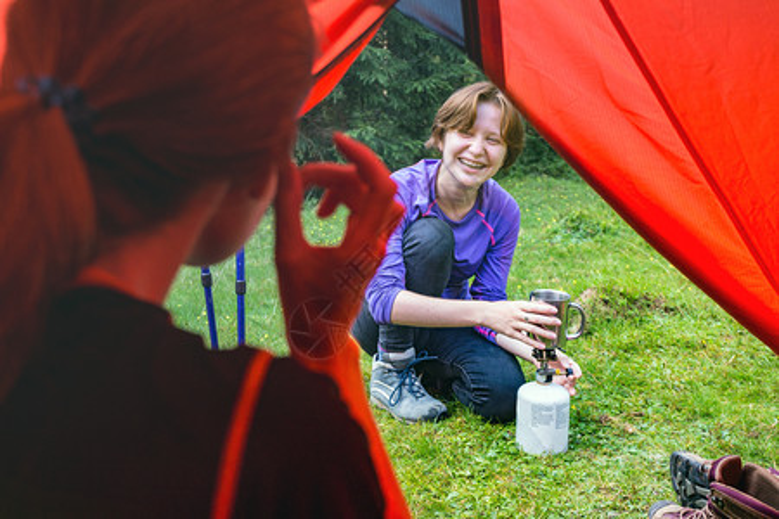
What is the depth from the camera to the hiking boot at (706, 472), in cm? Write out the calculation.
Edges: (669, 472), (741, 472)
Actual size across the line of sight ≈ 14.2 cm
Apparent size = 741 − 669 = 72 px
Focal length ≈ 730 px
Distance from the camera = focal length × actual size ÷ apparent size = 730 × 14.2 ÷ 72 = 144.0 cm
